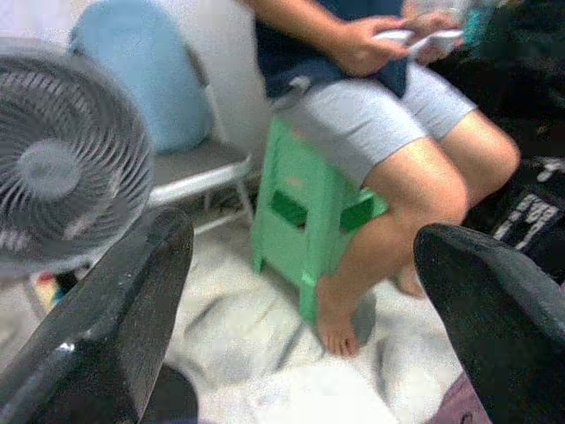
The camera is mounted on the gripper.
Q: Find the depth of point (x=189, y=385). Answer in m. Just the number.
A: 0.864
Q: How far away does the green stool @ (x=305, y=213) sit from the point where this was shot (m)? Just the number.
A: 1.003
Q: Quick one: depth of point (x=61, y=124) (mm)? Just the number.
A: 427
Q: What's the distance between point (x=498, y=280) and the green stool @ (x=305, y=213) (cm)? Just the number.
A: 93.5
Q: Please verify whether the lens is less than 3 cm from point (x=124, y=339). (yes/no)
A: No.
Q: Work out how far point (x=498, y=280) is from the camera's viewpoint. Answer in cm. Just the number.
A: 6.9
